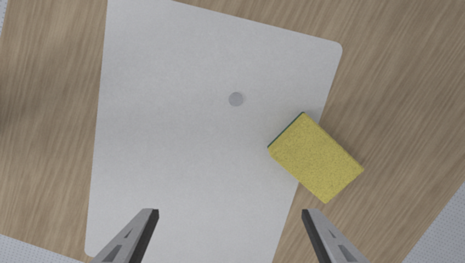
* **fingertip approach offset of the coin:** 25.3 cm
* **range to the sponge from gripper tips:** 25.7 cm
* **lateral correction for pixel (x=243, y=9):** Right: 1.6 cm
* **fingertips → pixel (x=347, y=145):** 30.9 cm
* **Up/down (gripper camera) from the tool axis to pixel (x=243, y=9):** Up
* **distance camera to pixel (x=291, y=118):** 36.6 cm
